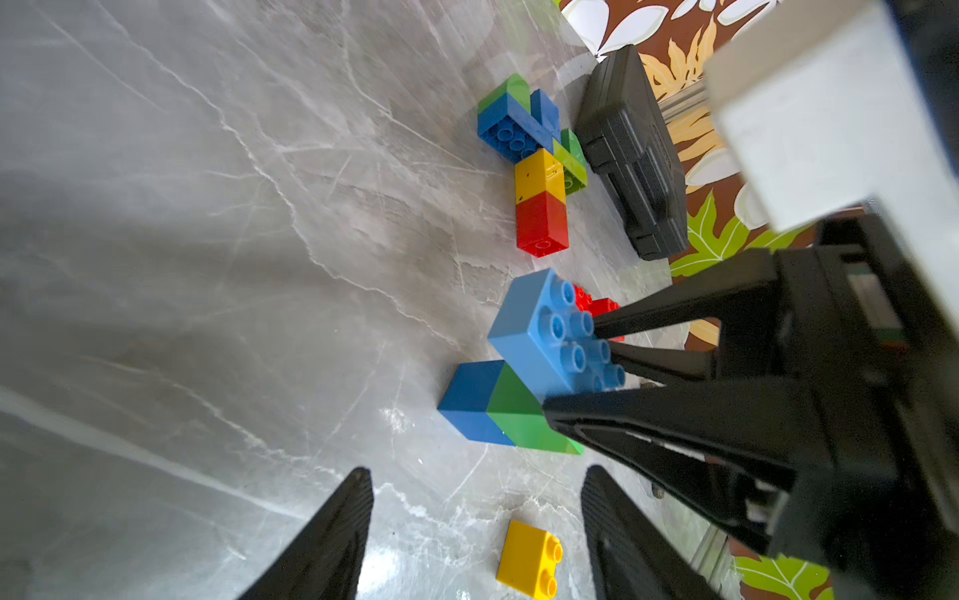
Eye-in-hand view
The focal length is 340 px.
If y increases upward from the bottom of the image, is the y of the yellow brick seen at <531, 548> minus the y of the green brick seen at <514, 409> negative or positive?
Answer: negative
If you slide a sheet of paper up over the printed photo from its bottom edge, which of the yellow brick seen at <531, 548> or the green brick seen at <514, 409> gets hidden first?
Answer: the yellow brick
